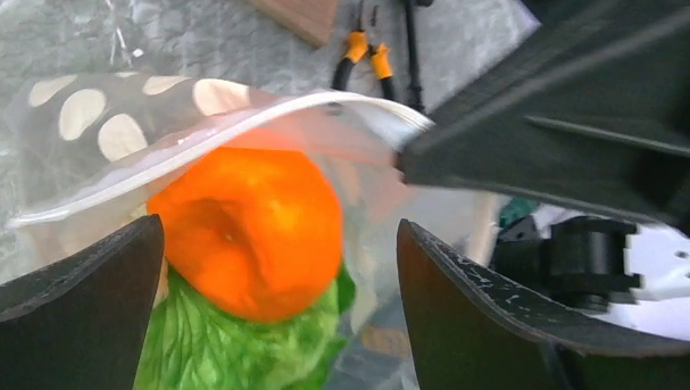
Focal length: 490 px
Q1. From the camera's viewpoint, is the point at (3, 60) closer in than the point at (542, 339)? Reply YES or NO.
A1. NO

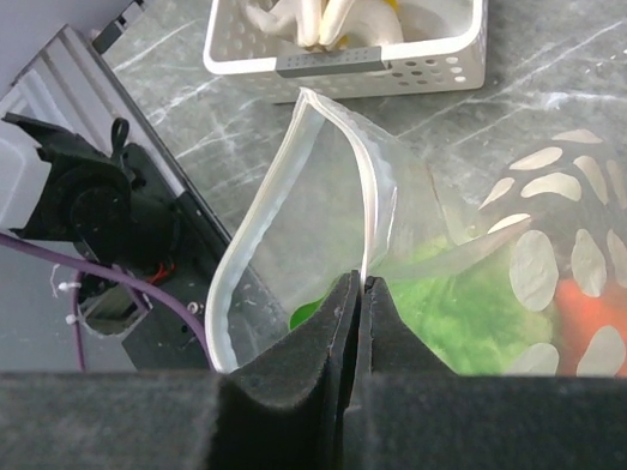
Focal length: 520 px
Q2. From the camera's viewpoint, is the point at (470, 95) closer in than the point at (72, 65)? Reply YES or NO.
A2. YES

